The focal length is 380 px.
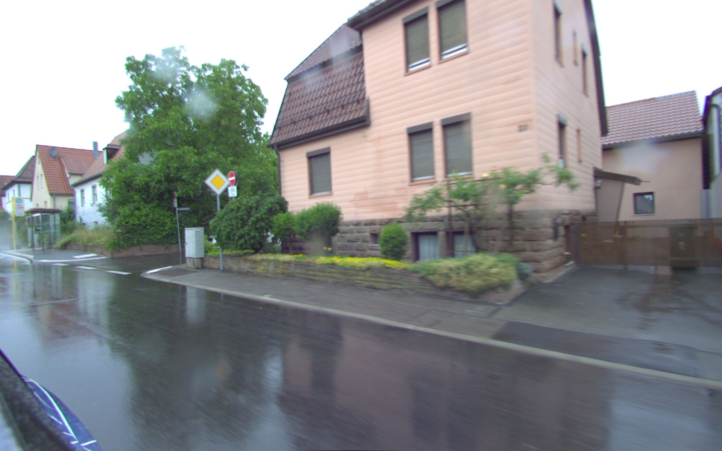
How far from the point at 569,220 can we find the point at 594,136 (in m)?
5.33

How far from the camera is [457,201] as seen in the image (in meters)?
7.21

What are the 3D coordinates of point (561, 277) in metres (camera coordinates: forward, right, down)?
(8.15, 4.47, 1.13)

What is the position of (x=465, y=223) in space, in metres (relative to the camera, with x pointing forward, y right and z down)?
(8.71, 2.56, -0.01)

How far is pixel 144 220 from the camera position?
1921 centimetres

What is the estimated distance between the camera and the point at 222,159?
20.3 meters

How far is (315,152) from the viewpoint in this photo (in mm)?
12076

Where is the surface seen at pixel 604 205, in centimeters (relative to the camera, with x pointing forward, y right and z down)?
(1239, 823, -62)

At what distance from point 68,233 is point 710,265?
33.0 m

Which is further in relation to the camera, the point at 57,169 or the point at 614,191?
the point at 57,169

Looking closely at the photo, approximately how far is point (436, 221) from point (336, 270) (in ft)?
8.92

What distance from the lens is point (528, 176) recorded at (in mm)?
6435

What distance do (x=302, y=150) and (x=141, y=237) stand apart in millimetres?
11786

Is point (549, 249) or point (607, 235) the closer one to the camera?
point (549, 249)

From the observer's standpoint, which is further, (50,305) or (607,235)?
(607,235)

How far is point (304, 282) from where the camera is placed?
924cm

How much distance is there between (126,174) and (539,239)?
1968cm

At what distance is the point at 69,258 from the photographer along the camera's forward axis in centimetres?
1942

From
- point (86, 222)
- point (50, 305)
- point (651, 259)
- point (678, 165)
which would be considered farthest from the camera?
point (86, 222)

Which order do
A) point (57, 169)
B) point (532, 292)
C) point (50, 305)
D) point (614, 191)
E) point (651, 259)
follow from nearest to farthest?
point (532, 292) → point (50, 305) → point (651, 259) → point (614, 191) → point (57, 169)

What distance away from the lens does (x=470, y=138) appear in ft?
28.6

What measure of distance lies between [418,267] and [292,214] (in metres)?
4.52

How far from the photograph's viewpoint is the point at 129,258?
18910 millimetres
